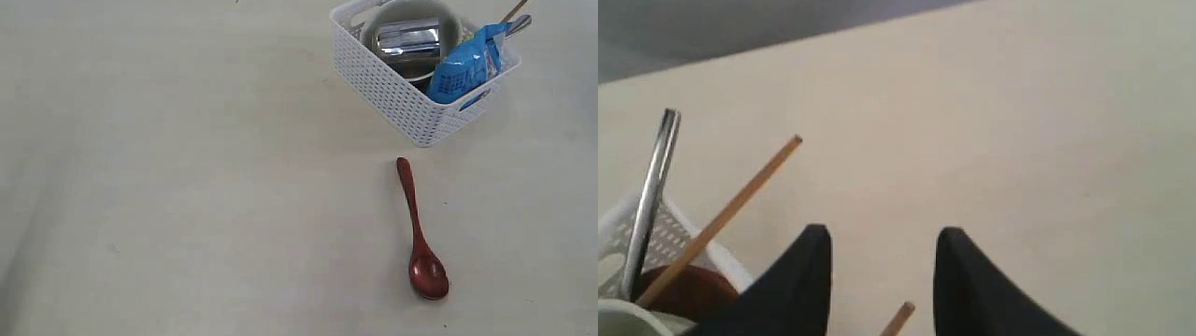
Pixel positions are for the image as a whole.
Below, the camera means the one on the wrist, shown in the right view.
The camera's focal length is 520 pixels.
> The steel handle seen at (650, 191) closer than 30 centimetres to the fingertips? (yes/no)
yes
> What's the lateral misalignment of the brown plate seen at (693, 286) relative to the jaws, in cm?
9.6 centimetres left
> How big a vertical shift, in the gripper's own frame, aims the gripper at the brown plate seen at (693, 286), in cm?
10.4 centimetres down
